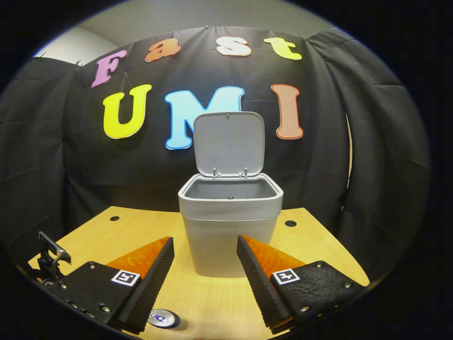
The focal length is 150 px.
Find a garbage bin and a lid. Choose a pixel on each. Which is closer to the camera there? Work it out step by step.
Garbage bin: pixel (229, 222), depth ≈ 25.6 cm
Lid: pixel (229, 143), depth ≈ 38.3 cm
Depths: 25.6 < 38.3
Answer: garbage bin
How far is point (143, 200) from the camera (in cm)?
71.7
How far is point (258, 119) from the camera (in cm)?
34.6
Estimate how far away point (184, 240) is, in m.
0.50
